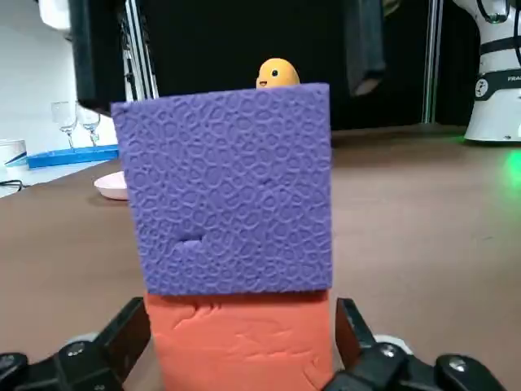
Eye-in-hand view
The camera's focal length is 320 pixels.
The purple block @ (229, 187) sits 4 inches from the camera.
